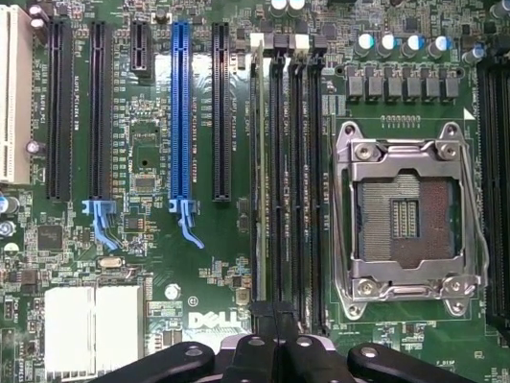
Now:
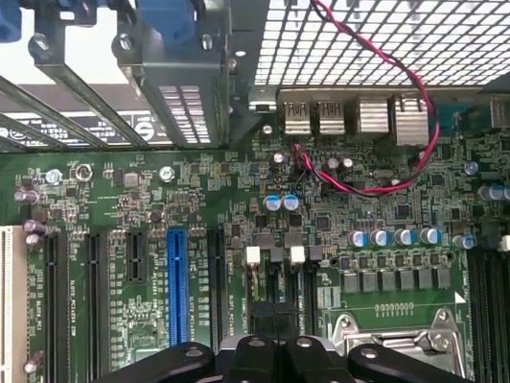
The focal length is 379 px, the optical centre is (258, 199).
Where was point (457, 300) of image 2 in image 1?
[466, 117]
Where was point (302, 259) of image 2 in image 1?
[307, 47]
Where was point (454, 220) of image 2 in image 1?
[465, 35]
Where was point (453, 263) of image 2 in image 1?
[463, 79]
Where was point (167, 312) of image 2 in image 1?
[169, 111]
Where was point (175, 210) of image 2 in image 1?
[181, 12]
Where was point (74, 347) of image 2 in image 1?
[76, 142]
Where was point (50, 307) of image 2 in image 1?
[53, 96]
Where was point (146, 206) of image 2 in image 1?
[151, 8]
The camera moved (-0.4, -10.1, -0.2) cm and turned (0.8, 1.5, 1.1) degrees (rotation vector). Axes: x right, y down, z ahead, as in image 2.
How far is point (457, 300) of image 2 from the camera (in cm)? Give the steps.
Match in image 1: (466, 117)
Lens distortion: small
Corrected for the turn = (466, 117) rotated by (-0.8, -1.5, -1.1) degrees = (451, 120)
Parallax in y = 120 - 300 = -180 px
Pixels from centre = 120 - 199 = -79 px
Depth = (focal length * move down - pixels from centre * move ahead) / parallax = (379 * (-10.1) - (-79) * (-0.2)) / (-180) = (-3827.9 - 15.8) / (-180) = -3843.7 / (-180) = 21.4 cm
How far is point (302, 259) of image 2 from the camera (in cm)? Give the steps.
Match in image 1: (307, 47)
Lens distortion: small
Corrected for the turn = (307, 47) rotated by (-0.8, -1.5, -1.1) degrees = (294, 53)
Parallax in y = 53 - 259 = -206 px
Pixels from centre = 53 - 199 = -146 px
Depth = (focal length * move down - pixels from centre * move ahead) / parallax = (379 * (-10.1) - (-146) * (-0.2)) / (-206) = (-3827.9 - 29.2) / (-206) = -3857.1 / (-206) = 18.7 cm
